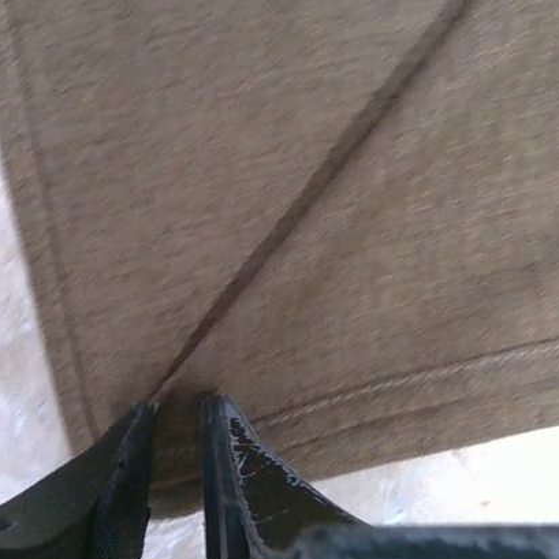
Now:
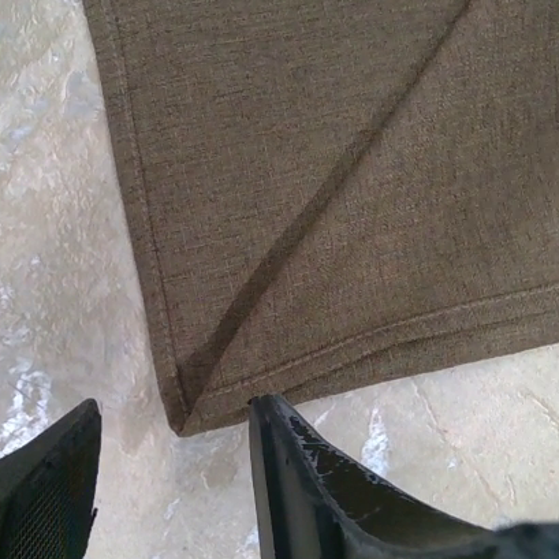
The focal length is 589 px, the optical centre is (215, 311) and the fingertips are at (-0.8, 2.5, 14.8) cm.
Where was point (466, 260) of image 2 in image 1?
[507, 285]
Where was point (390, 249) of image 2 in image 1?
[393, 268]
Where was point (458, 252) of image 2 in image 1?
[496, 272]
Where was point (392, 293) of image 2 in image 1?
[392, 331]
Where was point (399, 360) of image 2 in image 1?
[410, 434]
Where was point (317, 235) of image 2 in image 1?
[293, 259]
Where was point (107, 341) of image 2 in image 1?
[13, 406]
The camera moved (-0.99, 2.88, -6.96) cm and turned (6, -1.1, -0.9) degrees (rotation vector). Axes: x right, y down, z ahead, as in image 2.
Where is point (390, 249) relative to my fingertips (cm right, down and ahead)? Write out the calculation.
In image 1: (393, 268)
Lens distortion: small
Corrected for the turn = (393, 268) rotated by (-6, 1.1, 0.9) degrees = (405, 333)
Shift in y = 333 - 249 = 84 px
Pixels from centre = 333 - 311 = 22 px
Depth = (focal length · move down - pixels from centre · move ahead) / shift = (589 · 2.88 - 22 · (-6.96)) / 84 = (1696.32 - (-153.12)) / 84 = 1849.44 / 84 = 22.0 cm
Right of the camera = (x - centre x) · depth / focal length = (390 - 215) · 22.0 / 589 = 6.5 cm
Down from the camera = (y - centre y) · depth / focal length = (249 - 311) · 22.0 / 589 = -2.3 cm
Offset = (right, down, depth) - fingertips = (6.5, -2.3, 22.0) - (-0.8, 2.5, 14.8) = (7.3, -4.8, 7.2) cm
Between the fingers? no
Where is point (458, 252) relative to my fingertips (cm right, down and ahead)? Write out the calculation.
In image 1: (496, 272)
Lens distortion: small
Corrected for the turn = (496, 272) rotated by (-6, 1.1, 0.9) degrees = (510, 338)
Shift in y = 338 - 252 = 86 px
Pixels from centre = 338 - 311 = 27 px
Depth = (focal length · move down - pixels from centre · move ahead) / shift = (589 · 2.88 - 27 · (-6.96)) / 86 = (1696.32 - (-187.92)) / 86 = 1884.24 / 86 = 21.9 cm
Right of the camera = (x - centre x) · depth / focal length = (458 - 215) · 21.9 / 589 = 9.0 cm
Down from the camera = (y - centre y) · depth / focal length = (252 - 311) · 21.9 / 589 = -2.2 cm
Offset = (right, down, depth) - fingertips = (9.0, -2.2, 21.9) - (-0.8, 2.5, 14.8) = (9.8, -4.7, 7.1) cm
Between the fingers? no
